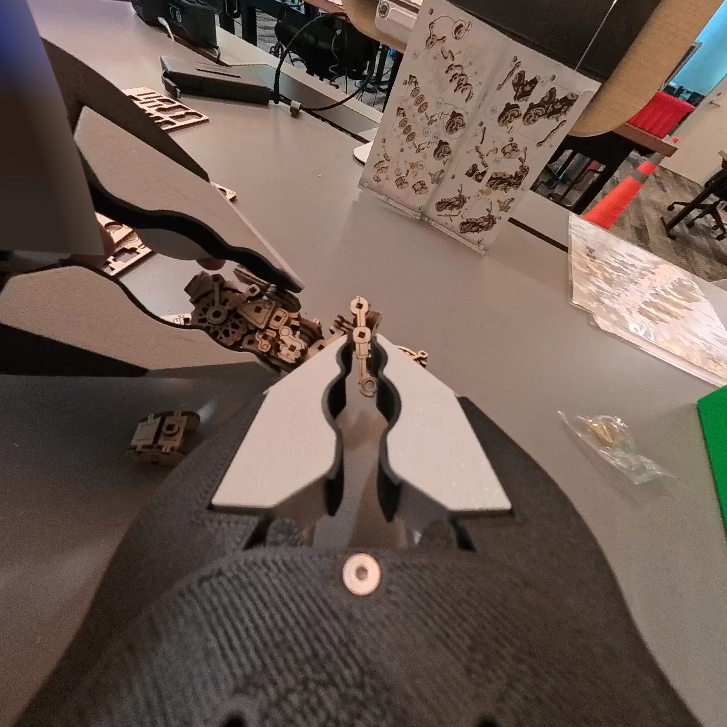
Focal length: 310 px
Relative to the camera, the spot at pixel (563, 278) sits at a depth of 38.0 centimeters.
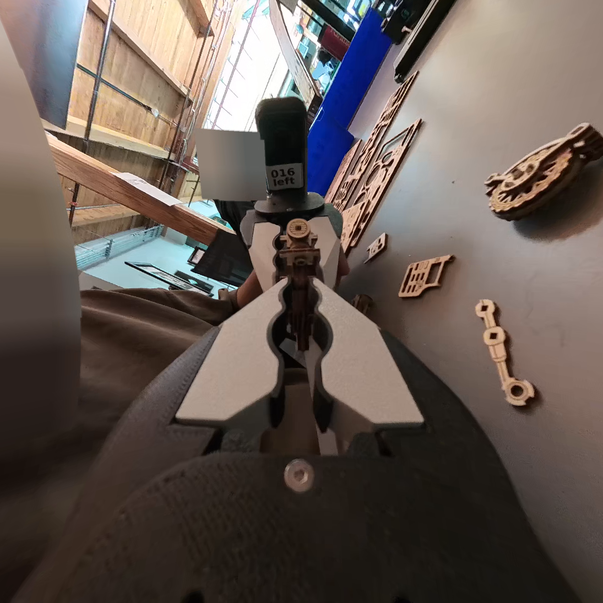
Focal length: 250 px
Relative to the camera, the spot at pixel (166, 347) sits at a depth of 29.2 centimeters.
